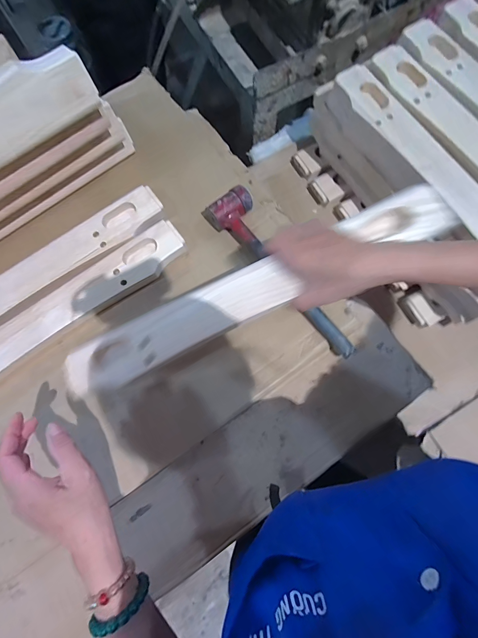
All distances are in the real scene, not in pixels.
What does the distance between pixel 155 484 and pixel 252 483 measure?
0.134 m

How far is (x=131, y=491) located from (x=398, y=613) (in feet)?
1.178

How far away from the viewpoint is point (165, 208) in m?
0.543

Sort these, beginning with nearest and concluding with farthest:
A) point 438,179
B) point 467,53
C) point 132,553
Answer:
point 132,553 < point 438,179 < point 467,53

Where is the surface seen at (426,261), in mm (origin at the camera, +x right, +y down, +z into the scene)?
(170, -52, 287)

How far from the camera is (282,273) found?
0.364 metres

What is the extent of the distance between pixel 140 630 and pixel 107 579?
0.181 ft

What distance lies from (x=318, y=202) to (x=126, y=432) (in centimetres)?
55.3

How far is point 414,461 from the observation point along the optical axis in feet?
1.928

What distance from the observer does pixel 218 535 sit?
0.424m

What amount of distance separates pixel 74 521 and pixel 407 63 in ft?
2.534

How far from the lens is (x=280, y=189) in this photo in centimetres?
66.0

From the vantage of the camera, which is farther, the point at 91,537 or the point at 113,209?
the point at 113,209

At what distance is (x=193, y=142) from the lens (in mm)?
582

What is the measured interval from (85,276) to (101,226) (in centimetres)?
8.6

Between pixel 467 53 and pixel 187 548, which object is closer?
pixel 187 548

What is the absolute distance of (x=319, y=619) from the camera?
183 millimetres

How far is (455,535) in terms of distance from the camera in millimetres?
202

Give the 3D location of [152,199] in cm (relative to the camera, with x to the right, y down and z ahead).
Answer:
(-14.1, -19.5, 51.6)

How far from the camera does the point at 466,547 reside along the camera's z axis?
19.2 centimetres

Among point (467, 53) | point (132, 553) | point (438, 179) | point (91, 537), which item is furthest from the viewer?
point (467, 53)

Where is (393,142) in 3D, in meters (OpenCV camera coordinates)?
(0.230, -0.264, 0.472)

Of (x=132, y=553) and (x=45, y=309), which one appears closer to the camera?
(x=132, y=553)
